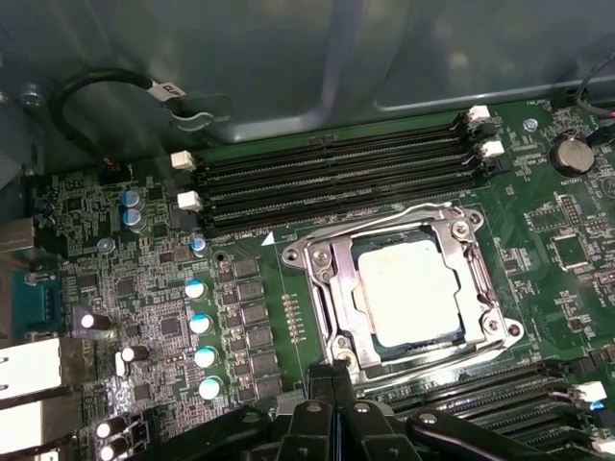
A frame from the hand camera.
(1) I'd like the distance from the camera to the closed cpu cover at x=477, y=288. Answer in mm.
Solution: 176
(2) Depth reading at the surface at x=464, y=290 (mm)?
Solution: 174
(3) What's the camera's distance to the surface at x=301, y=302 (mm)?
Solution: 173
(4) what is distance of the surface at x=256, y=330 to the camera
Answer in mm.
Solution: 161
